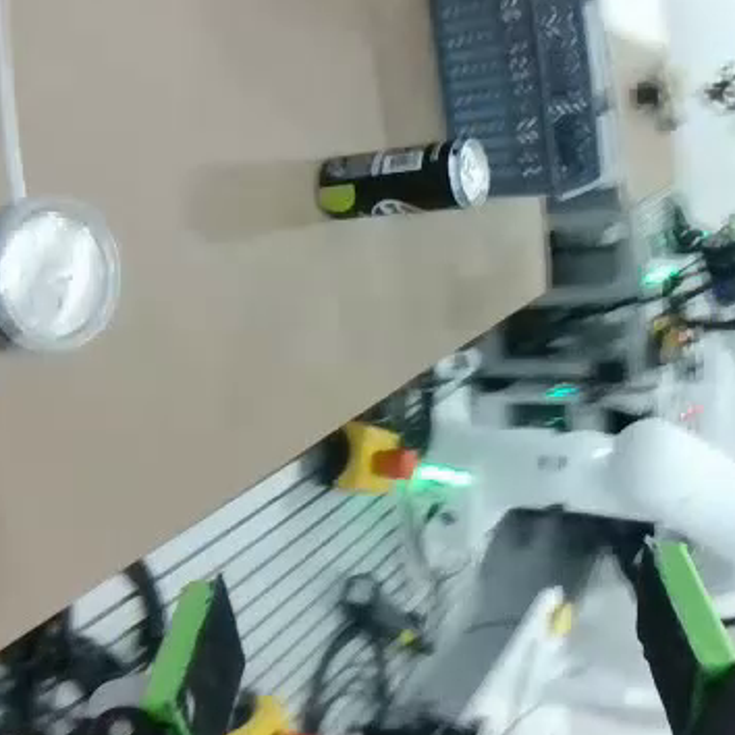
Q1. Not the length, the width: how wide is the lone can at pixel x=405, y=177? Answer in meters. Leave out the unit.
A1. 0.053

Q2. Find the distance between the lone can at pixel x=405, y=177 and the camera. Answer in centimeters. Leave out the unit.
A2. 59.7

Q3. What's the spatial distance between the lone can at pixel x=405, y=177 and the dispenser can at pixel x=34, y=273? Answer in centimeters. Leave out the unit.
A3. 39.2

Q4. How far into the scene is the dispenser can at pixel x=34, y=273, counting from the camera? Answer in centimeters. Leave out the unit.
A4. 24.3

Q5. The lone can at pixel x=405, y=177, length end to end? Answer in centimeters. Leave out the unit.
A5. 14.8

